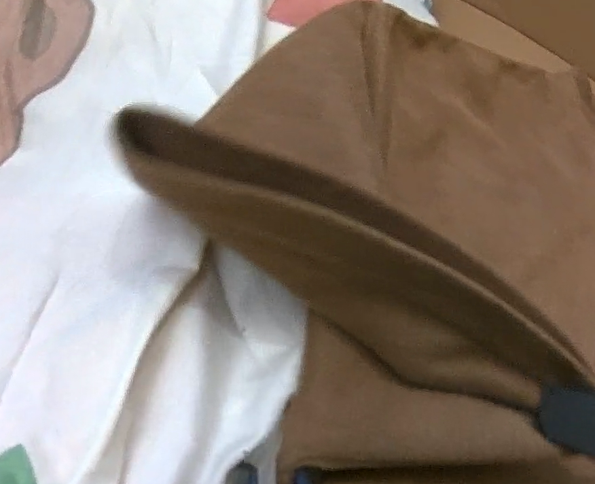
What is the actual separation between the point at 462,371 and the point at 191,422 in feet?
0.277

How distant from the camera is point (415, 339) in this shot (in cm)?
14.4

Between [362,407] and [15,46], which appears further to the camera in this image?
[15,46]

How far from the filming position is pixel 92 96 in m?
0.202

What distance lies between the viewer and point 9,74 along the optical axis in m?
0.201

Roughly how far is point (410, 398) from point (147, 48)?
0.589 feet

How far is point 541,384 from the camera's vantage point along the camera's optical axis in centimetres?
13.9

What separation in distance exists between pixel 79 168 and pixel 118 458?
11.6 centimetres

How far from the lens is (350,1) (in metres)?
0.245

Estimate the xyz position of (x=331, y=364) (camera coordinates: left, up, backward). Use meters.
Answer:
(-0.011, -0.038, -0.152)

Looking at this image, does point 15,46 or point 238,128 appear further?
point 15,46

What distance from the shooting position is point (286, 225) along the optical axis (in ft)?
0.446

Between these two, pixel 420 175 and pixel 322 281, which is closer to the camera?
pixel 322 281

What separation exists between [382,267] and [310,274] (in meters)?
0.022

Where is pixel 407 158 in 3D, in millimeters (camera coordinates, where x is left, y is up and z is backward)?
(-47, 37, -215)

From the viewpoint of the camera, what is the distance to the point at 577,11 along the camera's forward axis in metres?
0.413

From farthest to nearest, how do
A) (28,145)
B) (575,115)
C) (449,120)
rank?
1. (575,115)
2. (449,120)
3. (28,145)

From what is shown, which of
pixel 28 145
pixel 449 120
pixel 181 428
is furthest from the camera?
pixel 449 120

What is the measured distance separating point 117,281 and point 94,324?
18 mm

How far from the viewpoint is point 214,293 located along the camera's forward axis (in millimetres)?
170

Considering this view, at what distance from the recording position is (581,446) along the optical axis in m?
0.123

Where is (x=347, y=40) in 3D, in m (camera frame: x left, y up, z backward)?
(-0.022, 0.091, -0.211)

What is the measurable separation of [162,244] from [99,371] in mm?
51
